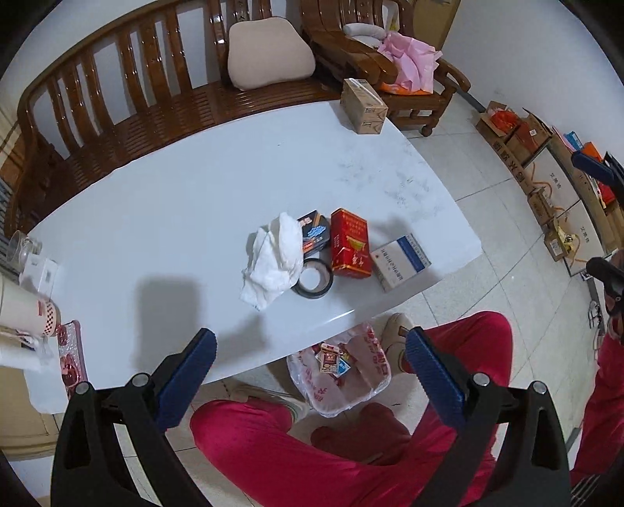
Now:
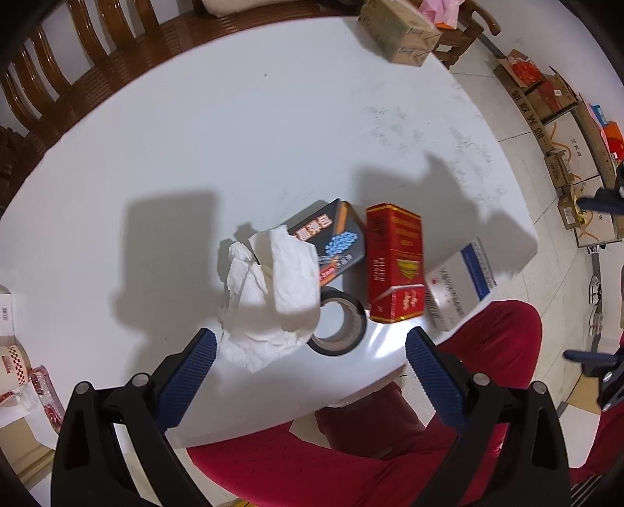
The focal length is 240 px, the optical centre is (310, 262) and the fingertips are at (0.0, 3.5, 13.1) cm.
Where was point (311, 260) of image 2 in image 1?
[298, 228]
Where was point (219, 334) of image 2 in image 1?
[241, 285]
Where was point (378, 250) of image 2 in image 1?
[336, 231]
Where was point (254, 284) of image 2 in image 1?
[268, 242]
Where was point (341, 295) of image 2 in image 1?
[317, 260]
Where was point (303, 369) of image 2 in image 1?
[293, 310]
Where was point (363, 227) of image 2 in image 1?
[329, 224]
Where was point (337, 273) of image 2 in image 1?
[314, 246]
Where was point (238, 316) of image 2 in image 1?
[257, 263]
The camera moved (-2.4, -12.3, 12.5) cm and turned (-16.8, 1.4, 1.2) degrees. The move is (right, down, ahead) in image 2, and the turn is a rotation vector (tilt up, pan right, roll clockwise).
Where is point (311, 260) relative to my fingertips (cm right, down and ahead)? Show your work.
Match in image 1: (298, 228)
Lens distortion: small
Without the rotation = (298, 228) rotated by (16.8, -1.4, -1.2) degrees = (289, 151)
Disparity in y = 151 - 260 = -109 px
Pixels from centre = 151 - 262 = -111 px
Depth = (focal length × move down - pixels from centre × move ahead) / disparity = (240 × (-12.3) - (-111) × 12.5) / (-109) = (-2952 - (-1387.5)) / (-109) = -1564.5 / (-109) = 14.4 cm
Right of the camera = (x - centre x) × depth / focal length = (311 - 310) × 14.4 / 240 = 0.1 cm
Down from the camera = (y - centre y) × depth / focal length = (260 - 262) × 14.4 / 240 = -0.1 cm
From the fingertips = (right, down, depth) - fingertips = (0.1, -0.1, 14.4) - (0.0, 3.5, 13.1) = (0.1, -3.6, 1.3) cm
Between the fingers? no
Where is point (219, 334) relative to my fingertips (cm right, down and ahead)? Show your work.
Match in image 1: (241, 285)
Lens distortion: small
Without the rotation = (241, 285) rotated by (16.8, -1.4, -1.2) degrees = (233, 215)
Disparity in y = 215 - 334 = -119 px
Pixels from centre = 215 - 262 = -47 px
Depth = (focal length × move down - pixels from centre × move ahead) / disparity = (240 × (-12.3) - (-47) × 12.5) / (-119) = (-2952 - (-587.5)) / (-119) = -2364.5 / (-119) = 19.9 cm
Right of the camera ≈ -8.2 cm
Down from the camera ≈ 6.5 cm
From the fingertips = (right, down, depth) - fingertips = (-8.2, 6.5, 19.9) - (0.0, 3.5, 13.1) = (-8.2, 3.0, 6.8) cm
Between the fingers? no
